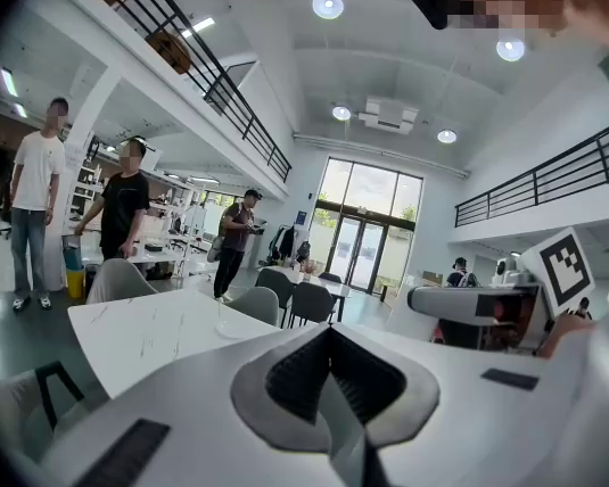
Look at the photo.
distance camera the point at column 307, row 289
5.6 ft.
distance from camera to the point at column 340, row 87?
12.3 ft.
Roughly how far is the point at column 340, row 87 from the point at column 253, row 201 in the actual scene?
14.6 ft.
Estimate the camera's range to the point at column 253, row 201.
7.7 ft.
